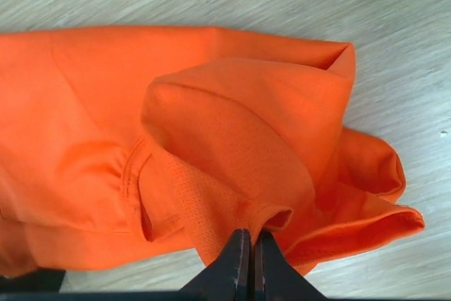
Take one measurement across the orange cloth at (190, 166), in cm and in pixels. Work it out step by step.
True span ≈ 17.6 cm
Edges: (190, 27), (190, 247)
Apparent span = 247 − 27 = 220 px
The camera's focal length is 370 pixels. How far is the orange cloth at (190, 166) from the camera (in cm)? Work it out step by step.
Depth = focal length × true span ÷ apparent span = 370 × 17.6 ÷ 220 = 29.6 cm
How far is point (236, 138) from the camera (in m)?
0.18
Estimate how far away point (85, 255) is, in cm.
34.2
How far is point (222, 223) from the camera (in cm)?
14.6
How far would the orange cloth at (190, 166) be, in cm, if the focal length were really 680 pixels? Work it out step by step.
Depth = focal length × true span ÷ apparent span = 680 × 17.6 ÷ 220 = 54.4 cm
